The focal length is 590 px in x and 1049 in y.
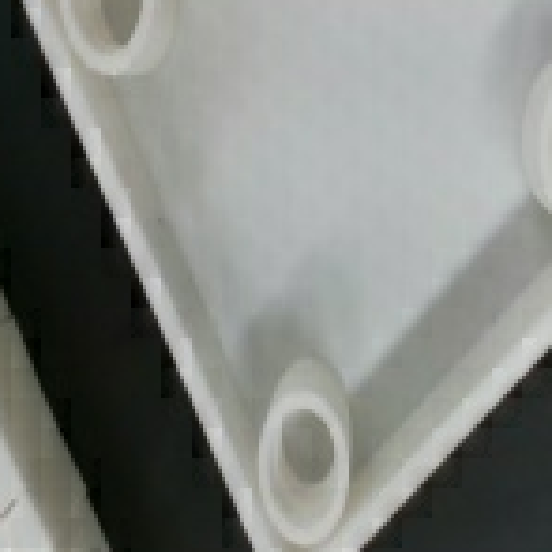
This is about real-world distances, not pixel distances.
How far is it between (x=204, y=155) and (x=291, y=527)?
3.35 inches

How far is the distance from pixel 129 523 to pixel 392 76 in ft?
0.483

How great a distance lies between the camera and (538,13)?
20.8 centimetres

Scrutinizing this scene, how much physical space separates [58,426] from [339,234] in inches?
4.88

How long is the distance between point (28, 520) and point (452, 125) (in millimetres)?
178

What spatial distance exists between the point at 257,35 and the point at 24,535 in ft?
0.446

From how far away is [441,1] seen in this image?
21.2 cm

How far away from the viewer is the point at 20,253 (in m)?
0.244

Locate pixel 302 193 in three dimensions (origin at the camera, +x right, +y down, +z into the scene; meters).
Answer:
(0.010, -0.018, 0.226)

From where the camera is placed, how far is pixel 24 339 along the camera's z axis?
9.77 inches

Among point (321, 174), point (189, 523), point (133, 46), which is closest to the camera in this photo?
point (133, 46)

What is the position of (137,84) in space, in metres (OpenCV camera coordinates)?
(-0.052, -0.041, 0.230)

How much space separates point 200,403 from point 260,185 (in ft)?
0.172

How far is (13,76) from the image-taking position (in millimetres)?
237

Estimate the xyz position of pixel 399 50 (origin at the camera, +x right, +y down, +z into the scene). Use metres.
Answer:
(0.045, -0.047, 0.216)

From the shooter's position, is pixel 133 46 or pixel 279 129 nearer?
pixel 133 46

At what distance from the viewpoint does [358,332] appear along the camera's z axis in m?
0.229

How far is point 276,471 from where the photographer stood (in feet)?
0.713

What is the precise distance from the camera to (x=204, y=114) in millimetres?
228

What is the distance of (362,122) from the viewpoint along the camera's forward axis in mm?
221

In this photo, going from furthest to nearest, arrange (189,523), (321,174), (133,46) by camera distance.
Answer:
(189,523) → (321,174) → (133,46)

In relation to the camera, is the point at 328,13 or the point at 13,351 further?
the point at 13,351
